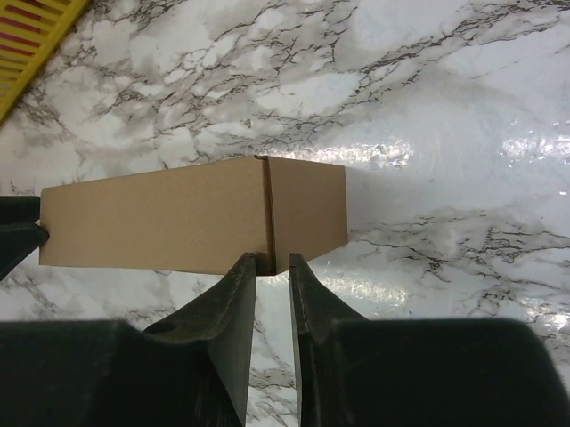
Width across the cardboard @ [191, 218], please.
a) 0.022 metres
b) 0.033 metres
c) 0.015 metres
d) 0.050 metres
d
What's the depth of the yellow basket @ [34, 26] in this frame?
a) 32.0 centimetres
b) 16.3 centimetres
a
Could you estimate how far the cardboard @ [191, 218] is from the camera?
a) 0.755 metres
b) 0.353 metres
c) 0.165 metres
c
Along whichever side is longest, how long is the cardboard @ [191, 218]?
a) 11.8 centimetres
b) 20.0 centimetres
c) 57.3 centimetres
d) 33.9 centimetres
b
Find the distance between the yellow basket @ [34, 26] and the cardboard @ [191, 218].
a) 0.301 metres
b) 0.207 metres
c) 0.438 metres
a
